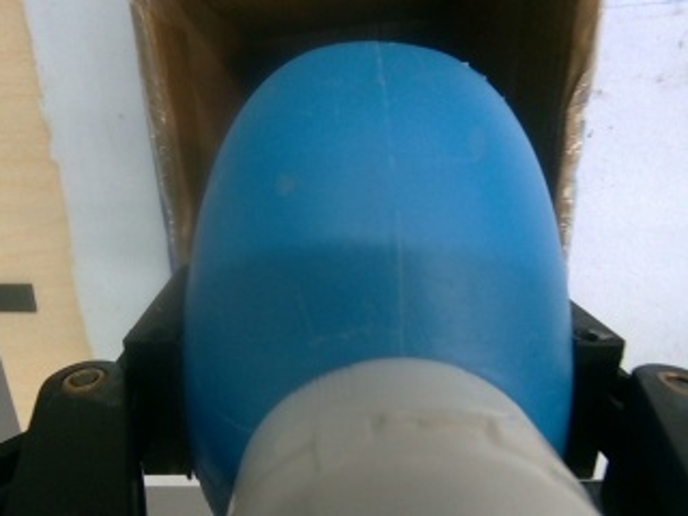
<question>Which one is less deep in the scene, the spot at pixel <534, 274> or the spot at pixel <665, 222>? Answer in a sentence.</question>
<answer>When the spot at pixel <534, 274> and the spot at pixel <665, 222> are compared by distance to the camera, the closer is the spot at pixel <534, 274>.</answer>
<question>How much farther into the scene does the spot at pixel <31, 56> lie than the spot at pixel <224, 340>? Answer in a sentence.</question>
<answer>Relative to the spot at pixel <224, 340>, the spot at pixel <31, 56> is further back by 0.193 meters.</answer>
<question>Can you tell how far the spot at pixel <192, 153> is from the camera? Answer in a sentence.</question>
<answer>From the lens, the spot at pixel <192, 153> is about 0.122 meters away.</answer>
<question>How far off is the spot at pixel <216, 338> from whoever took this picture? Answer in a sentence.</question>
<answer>The spot at pixel <216, 338> appears at a camera distance of 0.069 meters.</answer>
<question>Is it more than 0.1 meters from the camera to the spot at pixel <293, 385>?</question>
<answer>no</answer>
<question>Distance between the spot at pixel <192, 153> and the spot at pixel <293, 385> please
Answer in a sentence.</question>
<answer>The actual distance between the spot at pixel <192, 153> and the spot at pixel <293, 385> is close to 0.080 meters.</answer>
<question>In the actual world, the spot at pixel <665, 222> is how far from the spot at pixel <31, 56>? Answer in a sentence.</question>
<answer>Taking depth into account, the spot at pixel <665, 222> and the spot at pixel <31, 56> are 0.387 meters apart.</answer>
